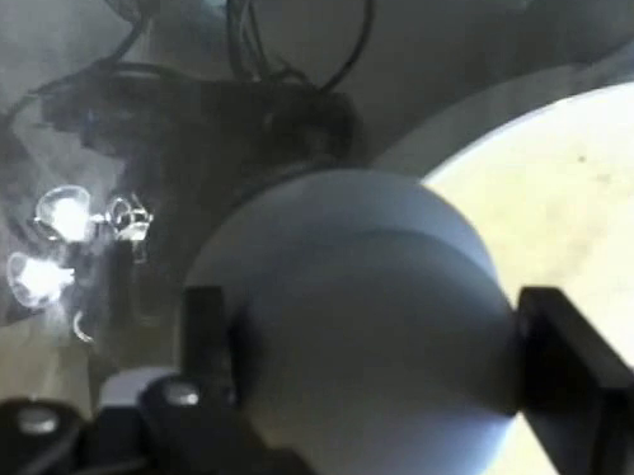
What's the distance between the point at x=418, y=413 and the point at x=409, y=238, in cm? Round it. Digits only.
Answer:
3
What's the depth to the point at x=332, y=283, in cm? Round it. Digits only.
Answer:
16
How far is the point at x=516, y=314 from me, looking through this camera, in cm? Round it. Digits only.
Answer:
17
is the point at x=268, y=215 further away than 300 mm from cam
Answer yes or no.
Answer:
no
